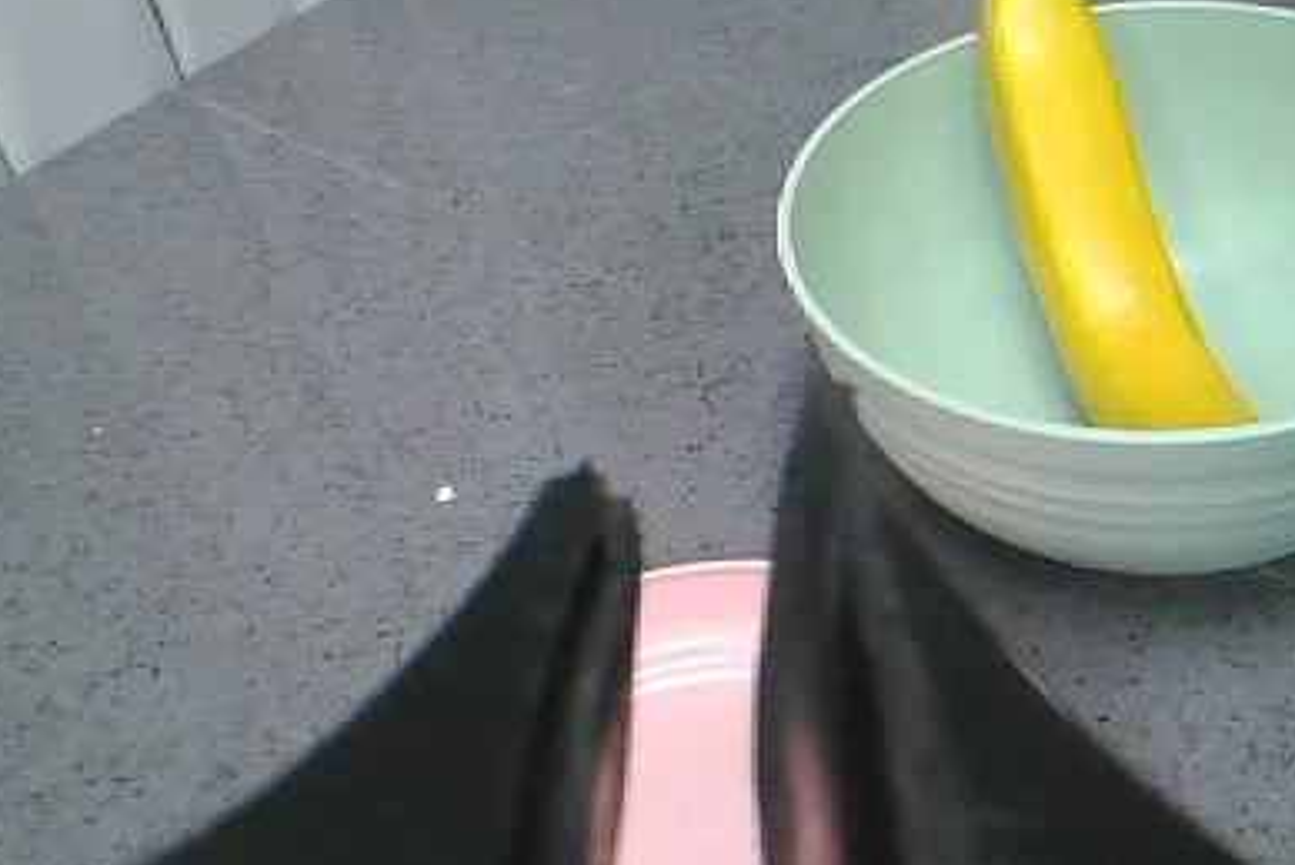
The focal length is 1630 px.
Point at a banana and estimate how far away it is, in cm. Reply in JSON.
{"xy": [1143, 369], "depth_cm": 45.4}
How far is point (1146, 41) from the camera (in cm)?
52.0
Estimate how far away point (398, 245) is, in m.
0.657
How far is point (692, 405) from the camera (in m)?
0.547
